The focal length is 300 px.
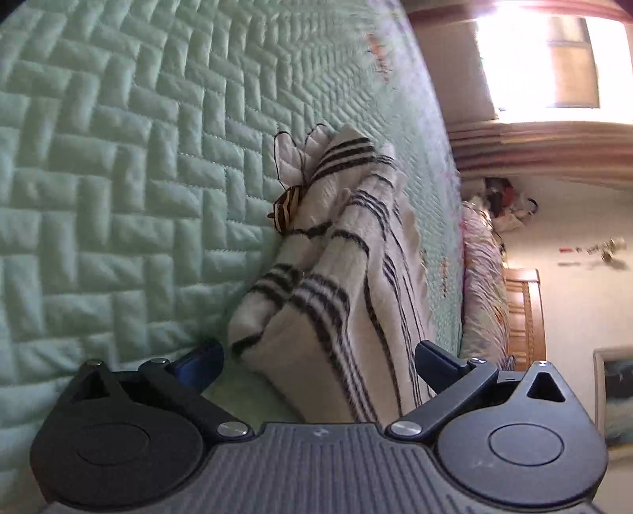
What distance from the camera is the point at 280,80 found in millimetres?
183

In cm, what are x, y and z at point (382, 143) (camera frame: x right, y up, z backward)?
(8.2, 17.1, -36.1)

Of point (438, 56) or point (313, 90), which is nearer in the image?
point (313, 90)

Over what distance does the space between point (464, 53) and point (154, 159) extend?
97.64 inches

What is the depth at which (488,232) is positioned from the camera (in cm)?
160.9

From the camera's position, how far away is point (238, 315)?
13.1 cm

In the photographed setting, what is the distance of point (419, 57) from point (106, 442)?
1420mm

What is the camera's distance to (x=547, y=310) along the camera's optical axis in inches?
64.80

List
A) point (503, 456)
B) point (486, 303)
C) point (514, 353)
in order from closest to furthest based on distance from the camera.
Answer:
1. point (503, 456)
2. point (486, 303)
3. point (514, 353)

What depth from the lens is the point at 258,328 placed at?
0.129m

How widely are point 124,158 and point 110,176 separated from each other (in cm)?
1.0

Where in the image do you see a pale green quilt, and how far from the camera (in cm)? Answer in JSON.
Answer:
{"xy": [118, 189], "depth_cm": 9.3}

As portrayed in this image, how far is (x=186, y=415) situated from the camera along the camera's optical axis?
0.221 ft

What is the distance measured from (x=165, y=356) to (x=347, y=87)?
314mm

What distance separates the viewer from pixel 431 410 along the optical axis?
7.0 cm

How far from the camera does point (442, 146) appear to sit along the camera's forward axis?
3.483ft

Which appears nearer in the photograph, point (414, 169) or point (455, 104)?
point (414, 169)

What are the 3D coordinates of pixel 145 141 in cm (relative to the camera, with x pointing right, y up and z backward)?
(-7.6, 5.6, -10.2)
